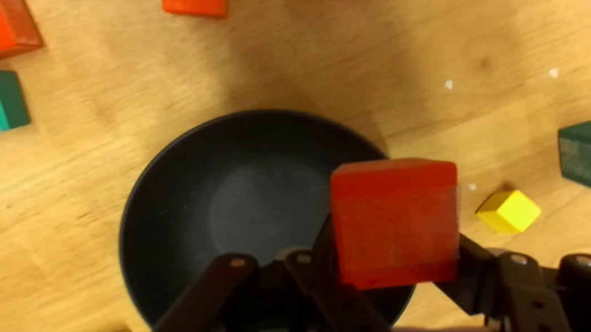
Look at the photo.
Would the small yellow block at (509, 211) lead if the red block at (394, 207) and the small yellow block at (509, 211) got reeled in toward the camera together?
No
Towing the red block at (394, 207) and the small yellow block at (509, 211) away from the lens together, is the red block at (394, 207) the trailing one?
Yes
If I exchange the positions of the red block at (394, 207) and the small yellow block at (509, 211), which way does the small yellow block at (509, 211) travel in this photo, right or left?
Left
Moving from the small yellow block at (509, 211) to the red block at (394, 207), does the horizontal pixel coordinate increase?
No
